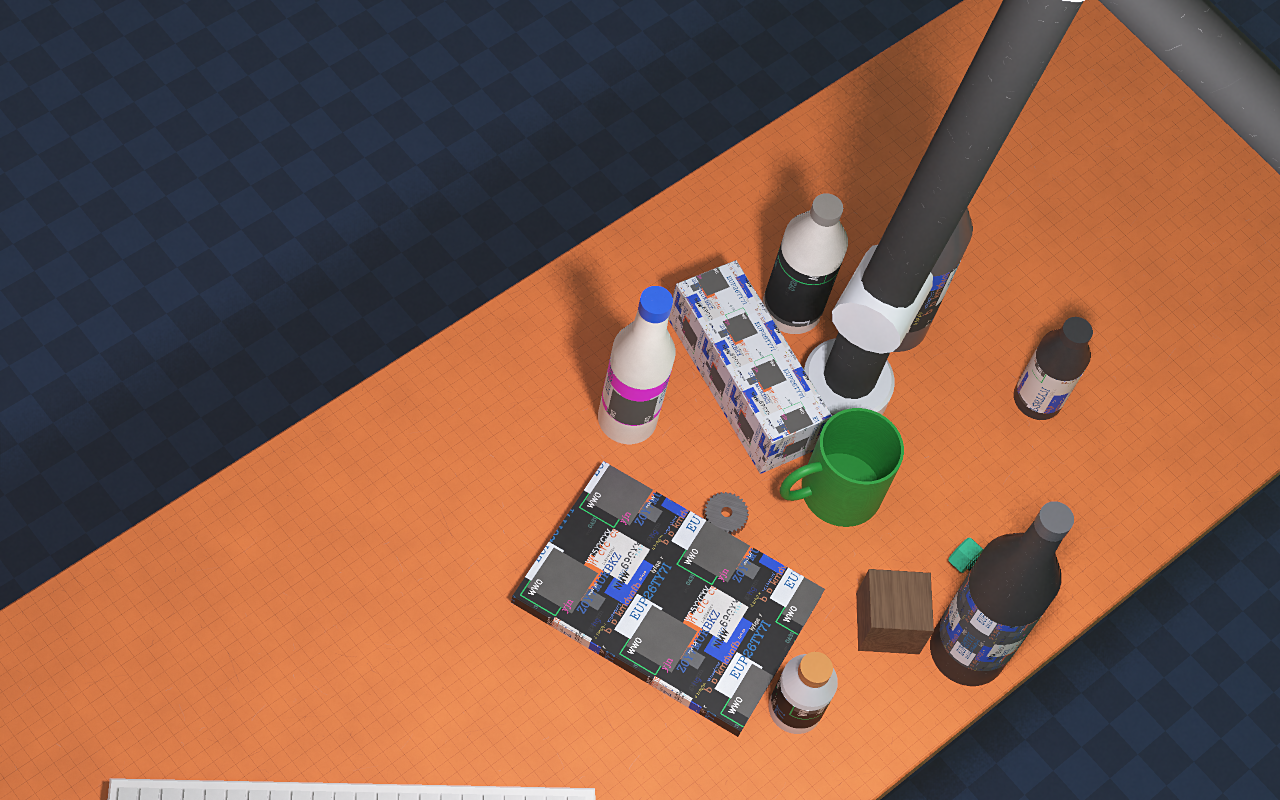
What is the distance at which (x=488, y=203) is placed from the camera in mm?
3079

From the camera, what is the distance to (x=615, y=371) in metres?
2.094

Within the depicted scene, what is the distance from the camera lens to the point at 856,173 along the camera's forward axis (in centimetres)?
238.5

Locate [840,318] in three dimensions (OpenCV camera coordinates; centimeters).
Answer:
(18.9, -7.7, 208.0)

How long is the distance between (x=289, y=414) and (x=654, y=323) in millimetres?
994

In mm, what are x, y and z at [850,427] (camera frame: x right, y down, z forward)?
(207, 27, 2165)

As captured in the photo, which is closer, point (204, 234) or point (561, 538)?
point (561, 538)

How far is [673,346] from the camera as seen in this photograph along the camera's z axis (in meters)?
2.085

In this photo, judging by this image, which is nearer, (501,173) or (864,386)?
(864,386)

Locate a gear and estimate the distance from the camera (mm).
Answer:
(726, 506), 2164 mm

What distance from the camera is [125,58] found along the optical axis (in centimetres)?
312.1

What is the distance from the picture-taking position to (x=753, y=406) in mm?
2153

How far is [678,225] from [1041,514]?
0.614m

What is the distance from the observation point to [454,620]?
6.838ft

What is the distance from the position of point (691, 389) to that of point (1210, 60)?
2.507 feet

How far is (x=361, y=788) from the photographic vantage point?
1982 millimetres

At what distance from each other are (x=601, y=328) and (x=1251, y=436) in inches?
26.92

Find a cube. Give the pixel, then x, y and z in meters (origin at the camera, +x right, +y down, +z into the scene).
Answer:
[894,611], at (0.240, 0.199, 2.077)

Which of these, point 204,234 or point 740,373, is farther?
point 204,234
